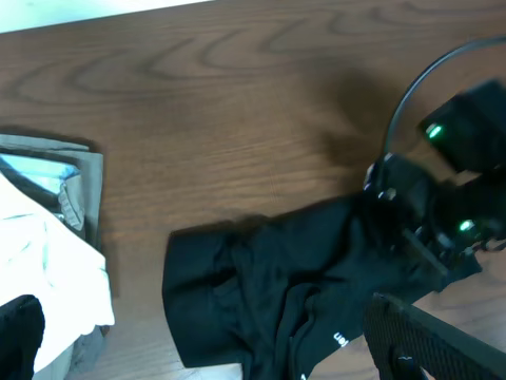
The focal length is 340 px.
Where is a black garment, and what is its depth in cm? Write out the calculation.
Pixel: (269, 289)
Endpoints: (305, 209), (335, 350)
Span in the image = √((335 − 305)² + (350 − 209)²) = 144 px
True span ≈ 19.2 cm
Depth = focal length × true span ÷ span in the image = 340 × 19.2 ÷ 144 = 45.3 cm
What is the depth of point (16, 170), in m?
0.39
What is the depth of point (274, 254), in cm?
46.1
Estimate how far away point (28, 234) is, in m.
0.35
